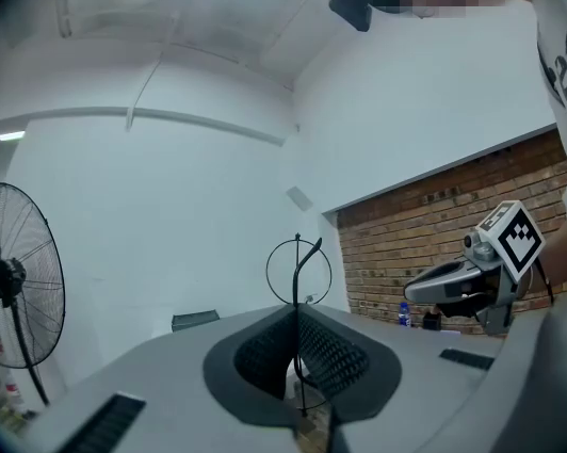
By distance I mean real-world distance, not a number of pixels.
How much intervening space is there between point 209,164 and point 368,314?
5.482ft

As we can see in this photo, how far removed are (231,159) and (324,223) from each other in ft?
3.01

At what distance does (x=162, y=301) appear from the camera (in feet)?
2.53

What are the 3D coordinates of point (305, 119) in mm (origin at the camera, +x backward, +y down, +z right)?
(-1498, -1128, 215)

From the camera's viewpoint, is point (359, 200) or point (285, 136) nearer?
point (359, 200)

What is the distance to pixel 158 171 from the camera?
893mm

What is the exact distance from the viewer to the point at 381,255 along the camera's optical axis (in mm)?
1035

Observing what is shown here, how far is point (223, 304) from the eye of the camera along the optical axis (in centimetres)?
94.5

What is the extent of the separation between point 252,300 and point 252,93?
191.4cm

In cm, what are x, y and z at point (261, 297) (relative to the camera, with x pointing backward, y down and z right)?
(-108.3, 50.5, -15.9)

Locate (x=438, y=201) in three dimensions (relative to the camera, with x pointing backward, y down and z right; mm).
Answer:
(-719, -149, 935)

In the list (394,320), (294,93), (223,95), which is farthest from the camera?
(294,93)

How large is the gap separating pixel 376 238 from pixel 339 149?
0.75m

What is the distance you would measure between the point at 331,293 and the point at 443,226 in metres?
0.93

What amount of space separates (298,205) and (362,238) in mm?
614

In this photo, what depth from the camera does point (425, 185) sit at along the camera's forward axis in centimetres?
77.9

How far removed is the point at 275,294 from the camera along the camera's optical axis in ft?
3.72

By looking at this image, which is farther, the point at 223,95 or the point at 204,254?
the point at 223,95

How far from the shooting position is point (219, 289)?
95.5cm

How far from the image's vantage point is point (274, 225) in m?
1.27

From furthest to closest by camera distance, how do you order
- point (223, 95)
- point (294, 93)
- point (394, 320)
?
point (294, 93)
point (223, 95)
point (394, 320)

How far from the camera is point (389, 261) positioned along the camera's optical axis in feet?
3.21
